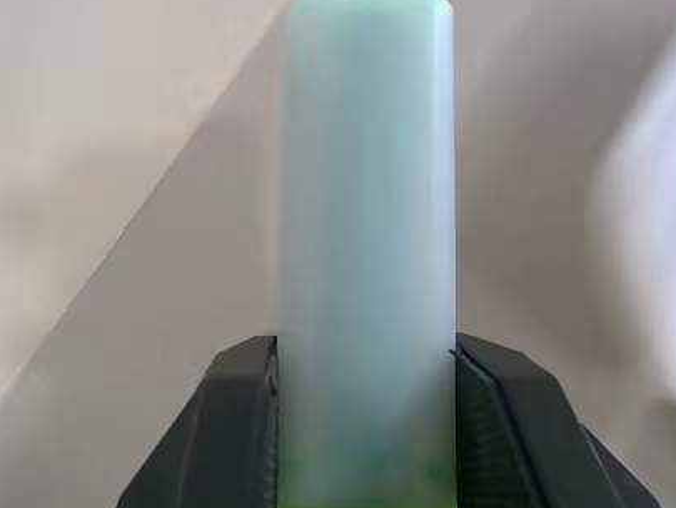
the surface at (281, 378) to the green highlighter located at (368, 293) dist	16 millimetres
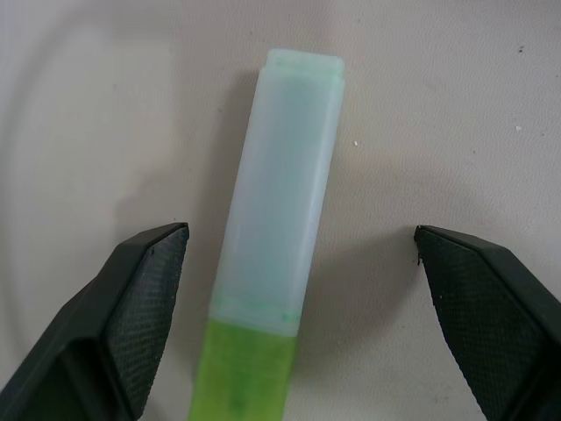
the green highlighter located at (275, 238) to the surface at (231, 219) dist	13 millimetres
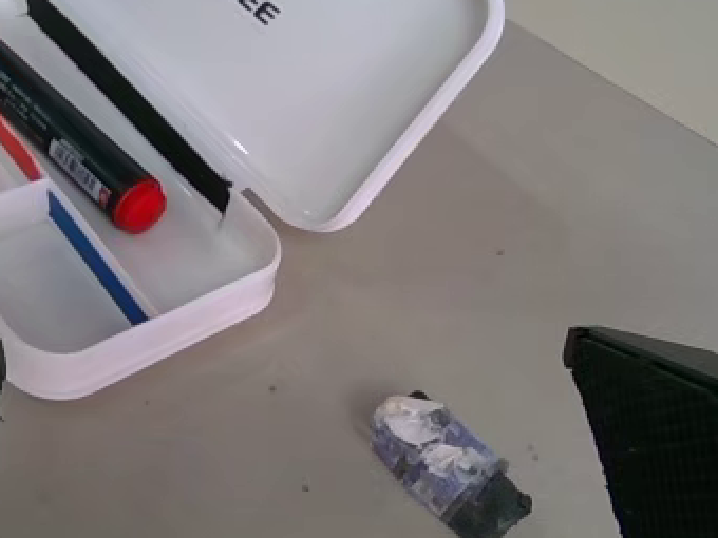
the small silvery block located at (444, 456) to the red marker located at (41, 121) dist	160 millimetres
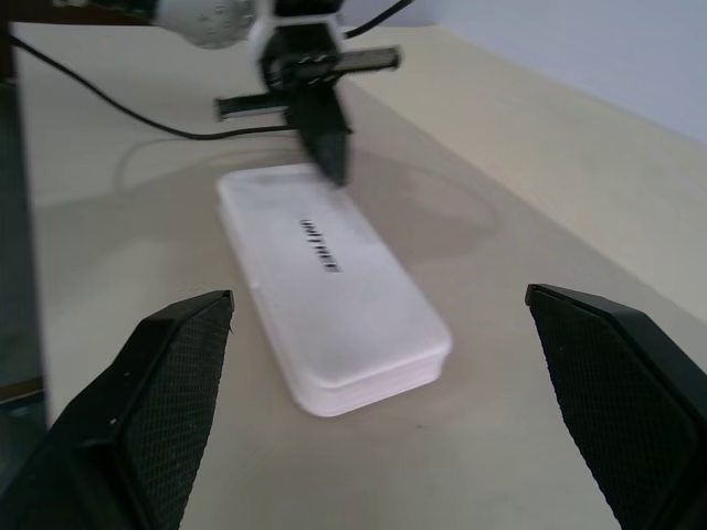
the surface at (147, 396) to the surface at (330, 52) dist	251 millimetres
